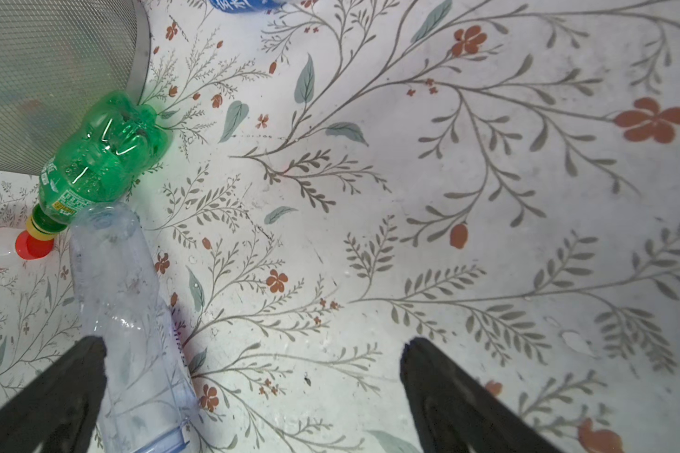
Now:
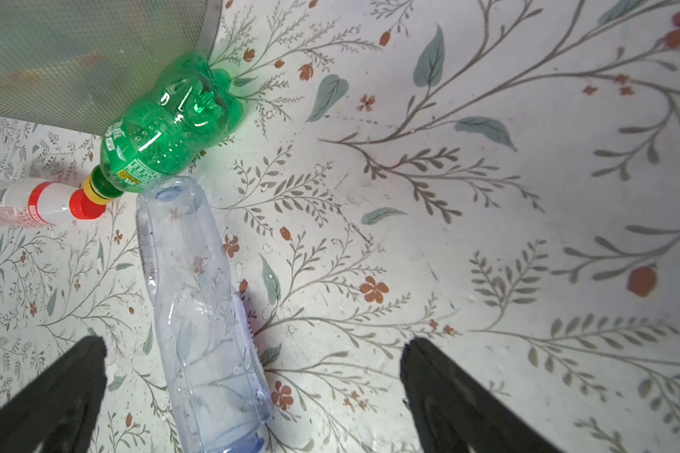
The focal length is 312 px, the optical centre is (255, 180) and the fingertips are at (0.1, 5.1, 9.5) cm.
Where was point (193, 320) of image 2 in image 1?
[131, 342]
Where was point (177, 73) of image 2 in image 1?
[101, 109]
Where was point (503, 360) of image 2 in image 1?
[374, 323]
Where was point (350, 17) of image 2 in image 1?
[247, 53]
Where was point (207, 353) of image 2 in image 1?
[145, 372]
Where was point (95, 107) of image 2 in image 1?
[33, 147]
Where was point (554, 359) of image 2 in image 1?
[409, 313]
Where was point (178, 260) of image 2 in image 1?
[117, 285]
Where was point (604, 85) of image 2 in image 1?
[419, 88]
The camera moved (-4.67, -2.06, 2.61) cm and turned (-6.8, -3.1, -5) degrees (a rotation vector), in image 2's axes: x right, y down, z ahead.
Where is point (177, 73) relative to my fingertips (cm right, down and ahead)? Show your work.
Match in image 1: (101, 109)
Lens distortion: small
With the camera's turn undone = (101, 109) rotated by (6.8, 3.1, 5) degrees = (125, 58)
Parallax in x = 125 − 177 = -52 px
Pixels from centre = 125 − 255 = -130 px
Depth = (focal length × move right − pixels from centre × move ahead) / parallax = (312 × (-4.67) − (-130) × 2.61) / (-52) = (-1457.04 − (-339.3)) / (-52) = -1117.74 / (-52) = 21.5 cm
Right of the camera ≈ -5.4 cm
Down from the camera ≈ -6.8 cm
From the fingertips = (right, down, depth) − fingertips = (-5.4, -6.8, 21.5) − (0.1, 5.1, 9.5) = (-5.5, -11.9, 12.0) cm
Between the fingers? no
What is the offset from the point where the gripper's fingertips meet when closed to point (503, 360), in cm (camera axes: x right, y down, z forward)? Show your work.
Match in image 1: (374, 323)
Lens distortion: small
With the camera's turn undone = (374, 323) rotated by (6.8, 3.1, 5) degrees = (376, 293)
Parallax in x = 376 − 503 = -127 px
Pixels from centre = 376 − 255 = 121 px
Depth = (focal length × move right − pixels from centre × move ahead) / parallax = (312 × (-4.67) − 121 × 2.61) / (-127) = (-1457.04 − 315.81) / (-127) = -1772.85 / (-127) = 14.0 cm
Right of the camera ≈ 11.1 cm
Down from the camera ≈ 7.6 cm
From the fingertips = (right, down, depth) − fingertips = (11.1, 7.6, 14.0) − (0.1, 5.1, 9.5) = (11.0, 2.5, 4.5) cm
Between the fingers? no
